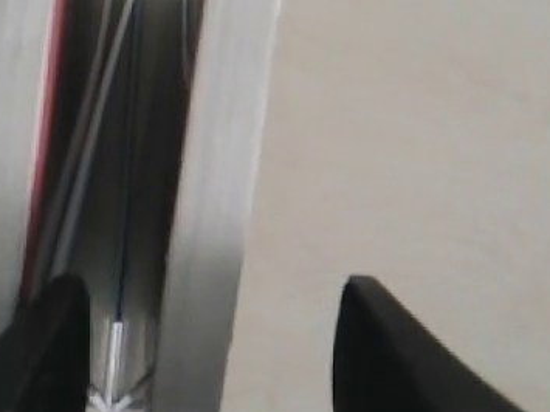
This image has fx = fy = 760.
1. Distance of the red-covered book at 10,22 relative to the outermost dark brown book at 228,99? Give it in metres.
My estimate is 0.035 metres.
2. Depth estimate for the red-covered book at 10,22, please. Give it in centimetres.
Somewhere near 11.0 centimetres.
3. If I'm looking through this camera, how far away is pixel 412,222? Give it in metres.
It's about 0.339 metres away.
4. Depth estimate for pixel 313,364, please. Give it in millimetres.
It's about 344 millimetres away.
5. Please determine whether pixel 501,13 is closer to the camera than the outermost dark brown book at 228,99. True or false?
False.
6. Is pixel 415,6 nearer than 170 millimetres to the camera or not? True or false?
False.
